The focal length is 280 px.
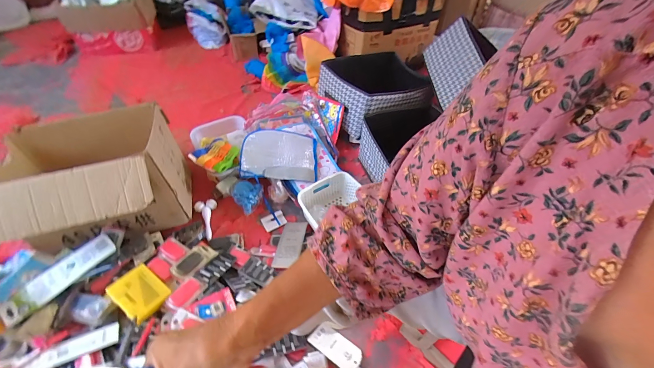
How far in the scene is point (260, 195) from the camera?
3.073ft

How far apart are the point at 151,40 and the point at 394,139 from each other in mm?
1478

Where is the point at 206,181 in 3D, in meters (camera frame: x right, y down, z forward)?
(-0.456, -0.008, 1.071)

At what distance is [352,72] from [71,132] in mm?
955

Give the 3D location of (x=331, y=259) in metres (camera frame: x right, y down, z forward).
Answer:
(0.005, 0.077, 0.290)

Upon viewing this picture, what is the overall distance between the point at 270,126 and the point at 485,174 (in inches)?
36.89

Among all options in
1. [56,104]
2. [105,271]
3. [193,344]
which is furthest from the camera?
[56,104]

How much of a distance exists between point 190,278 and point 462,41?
1214mm

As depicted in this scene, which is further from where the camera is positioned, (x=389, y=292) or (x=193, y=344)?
(x=389, y=292)

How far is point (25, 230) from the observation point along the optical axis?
616mm

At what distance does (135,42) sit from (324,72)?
45.56 inches

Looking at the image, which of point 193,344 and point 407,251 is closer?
point 193,344

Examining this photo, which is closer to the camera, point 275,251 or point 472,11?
point 275,251

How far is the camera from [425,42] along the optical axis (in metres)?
1.41

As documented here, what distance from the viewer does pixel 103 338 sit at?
2.037 ft

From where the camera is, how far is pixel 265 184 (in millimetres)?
948

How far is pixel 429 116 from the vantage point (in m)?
1.04

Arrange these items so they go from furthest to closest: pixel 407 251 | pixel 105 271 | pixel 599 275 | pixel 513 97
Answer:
pixel 105 271, pixel 407 251, pixel 513 97, pixel 599 275

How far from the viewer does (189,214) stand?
0.86 metres

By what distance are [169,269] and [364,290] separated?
62.2cm

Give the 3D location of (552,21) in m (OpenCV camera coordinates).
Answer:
(0.126, -0.091, 0.158)

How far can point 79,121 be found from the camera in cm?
79.9

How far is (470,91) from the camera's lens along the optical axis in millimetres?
204
